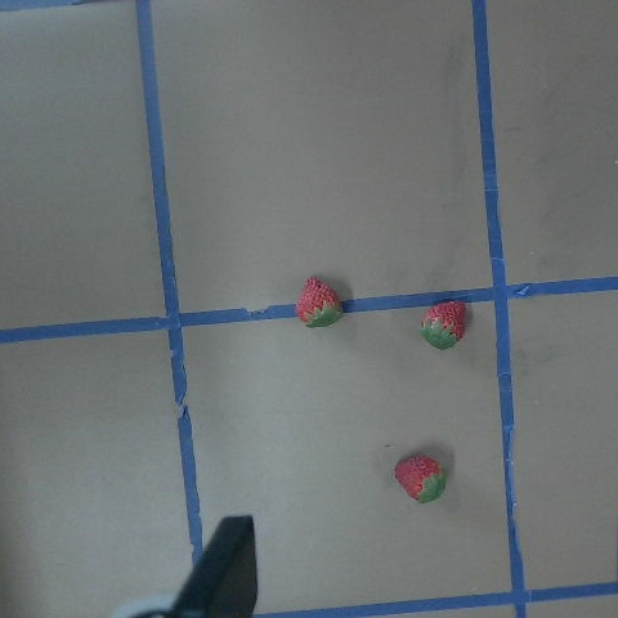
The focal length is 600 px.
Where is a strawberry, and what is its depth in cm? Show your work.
Location: (419, 473)
Edge pixels: (408, 458), (437, 496)
Size in the image = sqrt((437 - 408)**2 + (496 - 458)**2) = 48 px
Physical size ~ 3.4 cm
Depth = focal length * physical size / size in the image = 600 * 3.4 / 48 = 42.5 cm
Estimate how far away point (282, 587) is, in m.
0.462
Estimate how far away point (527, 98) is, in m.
0.436
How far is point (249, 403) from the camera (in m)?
0.450
